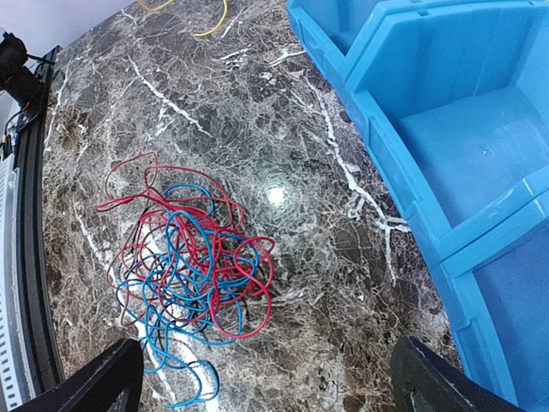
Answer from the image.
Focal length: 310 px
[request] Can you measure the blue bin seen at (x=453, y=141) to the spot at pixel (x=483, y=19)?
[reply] Approximately 115 millimetres
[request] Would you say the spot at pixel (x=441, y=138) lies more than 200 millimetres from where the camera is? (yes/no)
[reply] Yes
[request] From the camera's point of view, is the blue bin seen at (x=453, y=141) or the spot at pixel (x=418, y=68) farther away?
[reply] The blue bin seen at (x=453, y=141)
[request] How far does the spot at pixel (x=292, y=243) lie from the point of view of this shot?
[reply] Approximately 239 millimetres
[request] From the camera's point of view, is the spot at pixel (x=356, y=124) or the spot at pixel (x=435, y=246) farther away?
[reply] The spot at pixel (x=356, y=124)
